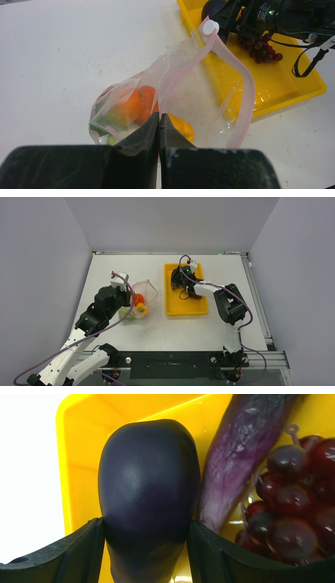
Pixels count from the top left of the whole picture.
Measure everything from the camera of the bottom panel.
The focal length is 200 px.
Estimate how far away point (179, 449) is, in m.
0.113
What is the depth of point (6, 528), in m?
0.334
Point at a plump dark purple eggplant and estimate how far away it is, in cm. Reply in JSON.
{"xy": [149, 480], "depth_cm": 11.0}
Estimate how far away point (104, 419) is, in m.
0.203
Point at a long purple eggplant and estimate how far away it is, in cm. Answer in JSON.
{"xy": [241, 448], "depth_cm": 13.1}
